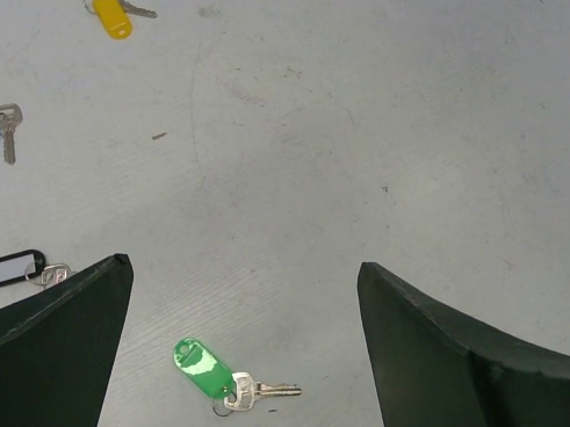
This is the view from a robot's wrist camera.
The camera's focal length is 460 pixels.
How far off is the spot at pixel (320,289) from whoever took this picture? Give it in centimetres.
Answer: 33.6 centimetres
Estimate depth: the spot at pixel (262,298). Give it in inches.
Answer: 13.0 inches
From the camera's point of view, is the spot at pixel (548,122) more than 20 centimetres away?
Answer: Yes
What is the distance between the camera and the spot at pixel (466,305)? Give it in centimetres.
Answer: 34.3 centimetres
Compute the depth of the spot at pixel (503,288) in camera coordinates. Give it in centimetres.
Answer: 35.0 centimetres
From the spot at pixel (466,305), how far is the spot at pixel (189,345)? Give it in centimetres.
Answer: 20.3 centimetres
